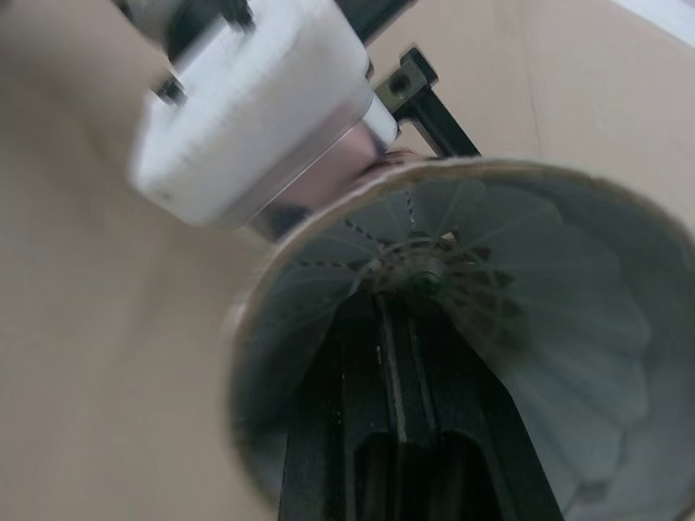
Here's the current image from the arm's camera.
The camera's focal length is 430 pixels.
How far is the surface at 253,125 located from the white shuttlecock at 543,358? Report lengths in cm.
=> 7.7cm
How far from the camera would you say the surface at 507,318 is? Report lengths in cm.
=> 9.7cm
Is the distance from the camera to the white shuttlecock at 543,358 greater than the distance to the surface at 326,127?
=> Yes
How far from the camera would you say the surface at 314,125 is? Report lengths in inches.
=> 2.7in
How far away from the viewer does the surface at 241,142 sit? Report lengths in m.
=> 0.067m
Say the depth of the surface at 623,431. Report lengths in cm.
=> 7.8cm
